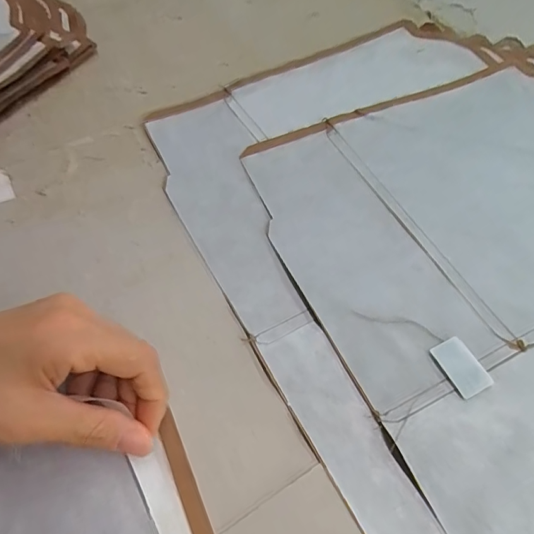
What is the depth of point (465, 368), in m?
0.246
